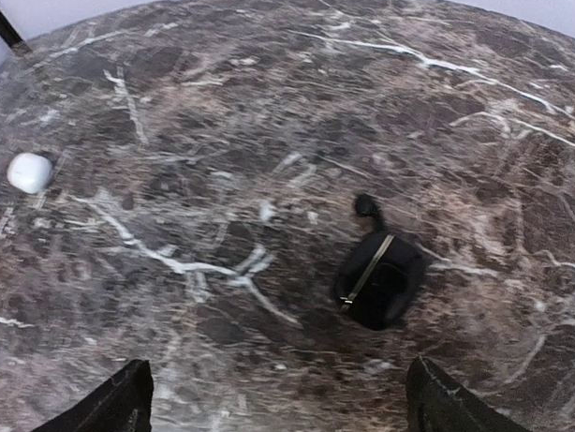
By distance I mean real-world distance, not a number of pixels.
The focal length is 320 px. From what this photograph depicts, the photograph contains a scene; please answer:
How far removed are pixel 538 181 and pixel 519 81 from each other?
0.119m

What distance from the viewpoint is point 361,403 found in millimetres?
157

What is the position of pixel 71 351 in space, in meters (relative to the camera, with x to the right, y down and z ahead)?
(-0.160, 0.101, 0.187)

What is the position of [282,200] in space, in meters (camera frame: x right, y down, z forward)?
(-0.003, -0.011, 0.217)

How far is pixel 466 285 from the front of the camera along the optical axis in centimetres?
17.6

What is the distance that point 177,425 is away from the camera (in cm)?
16.1

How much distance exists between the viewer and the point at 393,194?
0.208 metres

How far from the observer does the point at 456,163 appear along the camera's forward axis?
0.212m

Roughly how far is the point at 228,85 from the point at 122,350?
0.235 metres

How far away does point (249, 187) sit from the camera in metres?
0.224

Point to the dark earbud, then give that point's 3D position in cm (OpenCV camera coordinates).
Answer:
(365,204), at (4.9, -0.7, 19.6)

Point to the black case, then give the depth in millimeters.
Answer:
(376, 279), 164 millimeters

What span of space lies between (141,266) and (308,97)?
7.29 inches

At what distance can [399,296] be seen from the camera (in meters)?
0.161

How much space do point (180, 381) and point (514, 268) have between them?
0.227 meters

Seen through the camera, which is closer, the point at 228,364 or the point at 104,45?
the point at 228,364

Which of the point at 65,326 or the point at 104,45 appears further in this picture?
the point at 104,45

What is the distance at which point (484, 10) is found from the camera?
0.296 m
